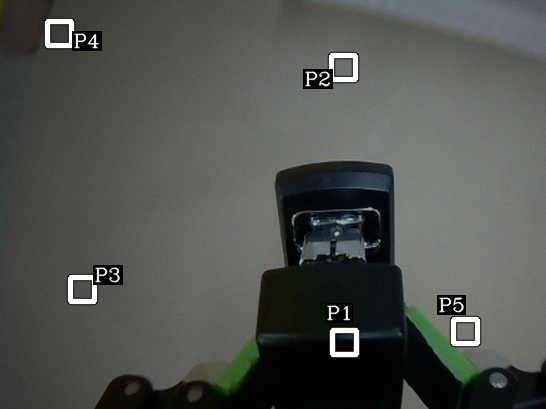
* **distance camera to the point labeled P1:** 9.5 centimetres.
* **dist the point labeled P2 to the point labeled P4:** 23.6 centimetres.
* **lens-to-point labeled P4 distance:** 33.2 centimetres.
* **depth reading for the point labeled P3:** 33.9 centimetres.
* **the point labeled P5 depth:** 30.7 centimetres.
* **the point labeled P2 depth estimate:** 30.8 centimetres.
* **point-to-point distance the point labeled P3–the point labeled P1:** 29.9 centimetres.
